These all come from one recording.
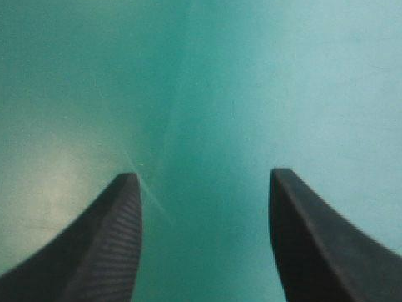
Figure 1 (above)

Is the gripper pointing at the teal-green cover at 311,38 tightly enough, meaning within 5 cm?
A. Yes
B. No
B
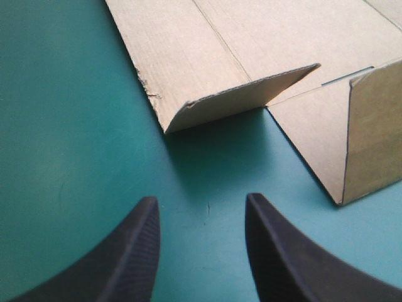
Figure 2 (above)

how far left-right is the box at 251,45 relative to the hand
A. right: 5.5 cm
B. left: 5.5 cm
A
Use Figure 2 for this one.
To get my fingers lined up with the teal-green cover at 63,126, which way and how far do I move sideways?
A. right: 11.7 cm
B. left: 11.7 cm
B
